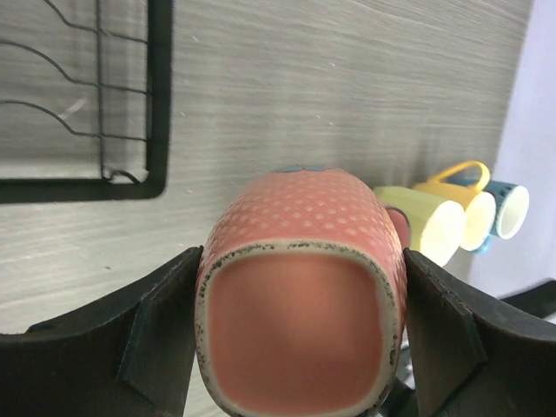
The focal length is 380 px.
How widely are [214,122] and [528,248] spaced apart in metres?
0.622

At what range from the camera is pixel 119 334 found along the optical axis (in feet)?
0.266

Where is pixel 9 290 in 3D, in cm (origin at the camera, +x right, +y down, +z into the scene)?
(-20.4, 6.3, 30.1)

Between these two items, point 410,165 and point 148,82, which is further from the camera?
point 410,165

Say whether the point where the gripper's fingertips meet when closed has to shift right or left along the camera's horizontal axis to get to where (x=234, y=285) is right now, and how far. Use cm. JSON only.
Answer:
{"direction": "left", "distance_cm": 2.0}

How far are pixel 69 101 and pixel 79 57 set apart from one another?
0.105ft

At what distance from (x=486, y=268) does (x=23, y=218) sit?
0.758 meters

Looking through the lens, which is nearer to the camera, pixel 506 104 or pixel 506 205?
pixel 506 205

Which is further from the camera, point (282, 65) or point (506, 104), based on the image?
point (506, 104)

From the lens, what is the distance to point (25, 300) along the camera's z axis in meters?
0.309

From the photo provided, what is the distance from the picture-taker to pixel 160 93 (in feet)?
0.880

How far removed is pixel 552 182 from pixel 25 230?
738 mm

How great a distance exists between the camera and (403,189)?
0.456m

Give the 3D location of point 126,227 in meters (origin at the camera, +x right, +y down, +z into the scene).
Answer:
(-0.131, 0.016, 0.336)

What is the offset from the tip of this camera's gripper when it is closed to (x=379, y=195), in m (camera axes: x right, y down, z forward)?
(0.119, -0.036, 0.317)

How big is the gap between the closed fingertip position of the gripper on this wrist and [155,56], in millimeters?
198

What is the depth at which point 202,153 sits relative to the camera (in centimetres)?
35.5

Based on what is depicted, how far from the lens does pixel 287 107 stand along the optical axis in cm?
39.0

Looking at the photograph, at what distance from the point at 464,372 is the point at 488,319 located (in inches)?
0.58

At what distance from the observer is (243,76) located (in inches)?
13.98

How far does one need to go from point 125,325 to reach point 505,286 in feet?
2.588

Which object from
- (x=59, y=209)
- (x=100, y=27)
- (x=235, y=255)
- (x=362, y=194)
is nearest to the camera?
(x=235, y=255)

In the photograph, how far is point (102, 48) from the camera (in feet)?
0.932

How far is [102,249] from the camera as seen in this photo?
1.082 ft

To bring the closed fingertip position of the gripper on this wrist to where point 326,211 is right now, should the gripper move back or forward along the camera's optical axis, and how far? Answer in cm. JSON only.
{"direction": "back", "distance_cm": 4.6}

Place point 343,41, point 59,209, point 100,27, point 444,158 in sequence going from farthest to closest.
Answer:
point 444,158 > point 343,41 > point 59,209 > point 100,27

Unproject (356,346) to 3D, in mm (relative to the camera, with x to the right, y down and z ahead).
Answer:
(21, 36, 96)
